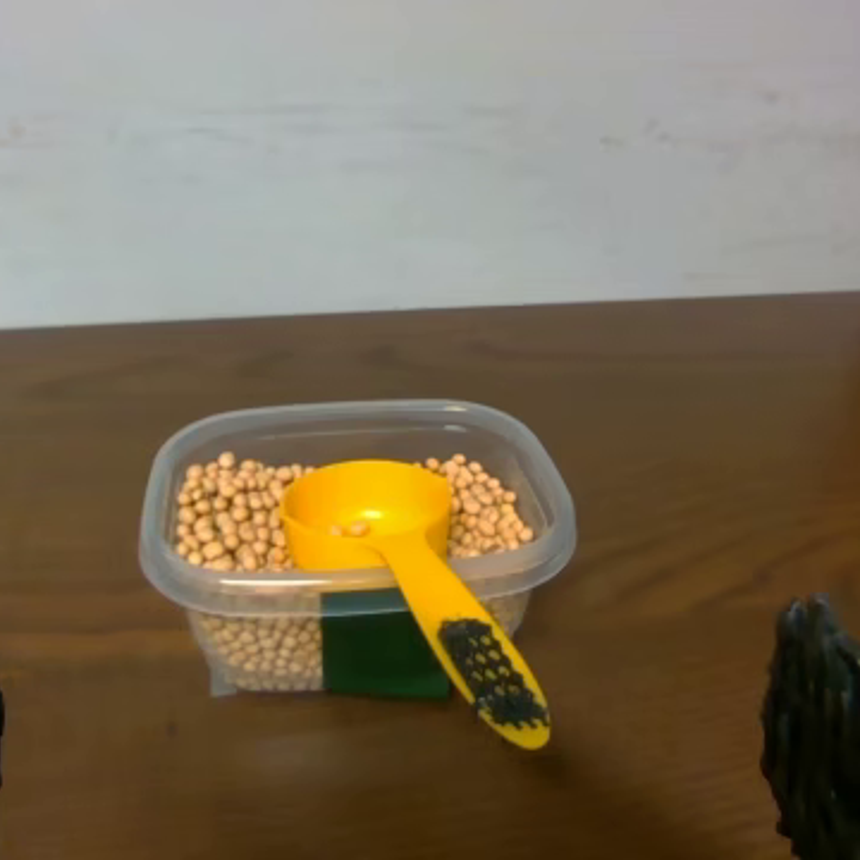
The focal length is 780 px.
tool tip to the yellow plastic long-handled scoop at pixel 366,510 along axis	0.208 meters
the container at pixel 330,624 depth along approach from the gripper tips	0.147 meters
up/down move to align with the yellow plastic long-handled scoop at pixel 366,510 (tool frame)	Down by 0.095 meters
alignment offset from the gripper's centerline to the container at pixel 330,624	Left by 0.012 meters; down by 0.105 meters
